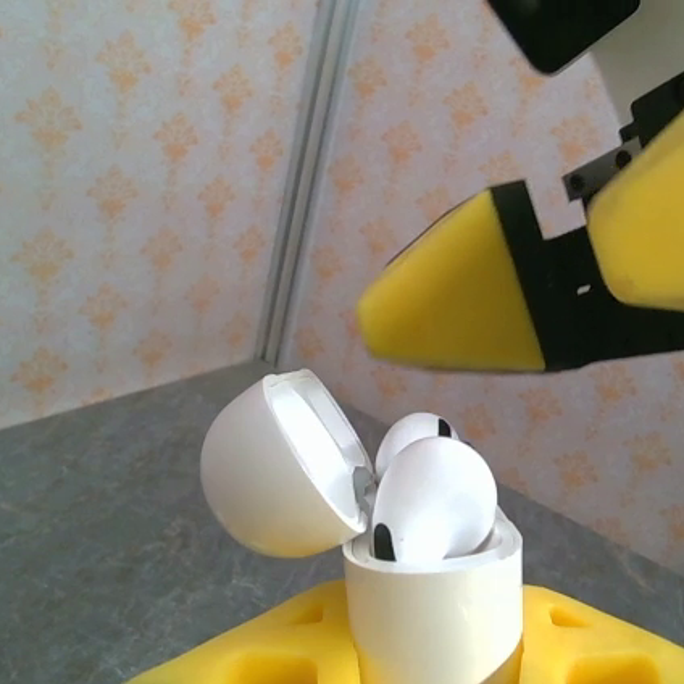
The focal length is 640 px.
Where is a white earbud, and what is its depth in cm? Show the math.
Location: (436, 491)
Opposite edges: (376, 499), (496, 499)
Apparent size = 496 − 376 = 120 px
Physical size ≈ 1.4 cm
Distance from the camera = focal length × physical size ÷ apparent size = 640 × 1.4 ÷ 120 = 7.5 cm
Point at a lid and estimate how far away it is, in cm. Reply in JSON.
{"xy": [286, 463], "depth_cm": 6.5}
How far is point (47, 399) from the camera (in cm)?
67.1
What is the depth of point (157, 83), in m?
0.636
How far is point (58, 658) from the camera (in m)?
0.409
